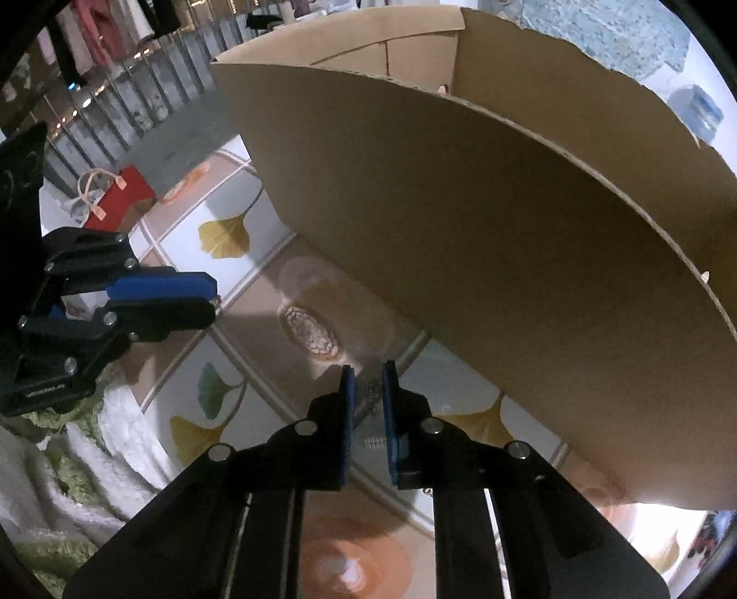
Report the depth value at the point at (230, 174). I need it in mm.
209
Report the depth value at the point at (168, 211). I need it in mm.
201
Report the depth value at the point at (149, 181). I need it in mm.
1068
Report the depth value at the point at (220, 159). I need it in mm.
222
